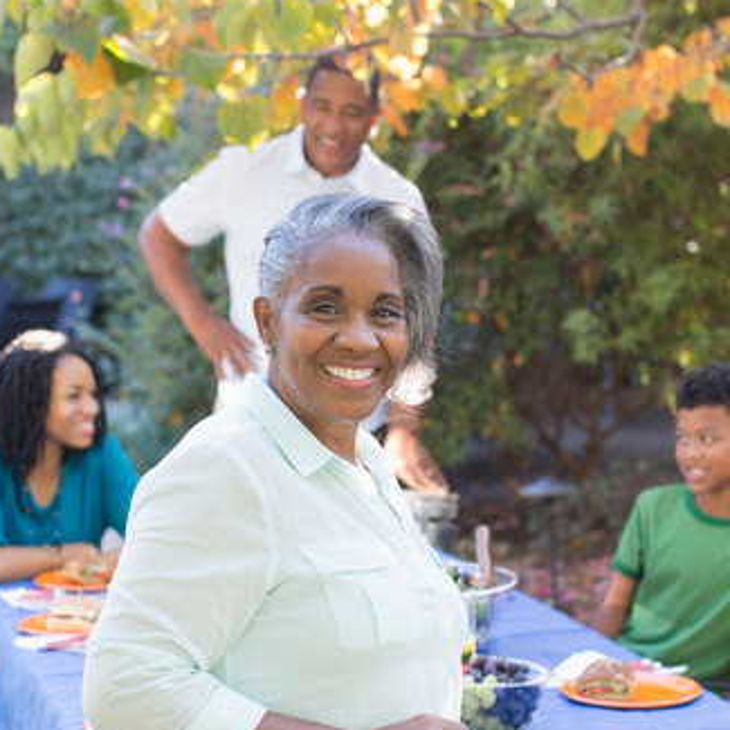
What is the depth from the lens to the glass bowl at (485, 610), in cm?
279.1
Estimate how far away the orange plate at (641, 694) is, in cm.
255.3
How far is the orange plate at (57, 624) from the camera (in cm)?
320.5
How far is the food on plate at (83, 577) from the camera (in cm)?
365.4
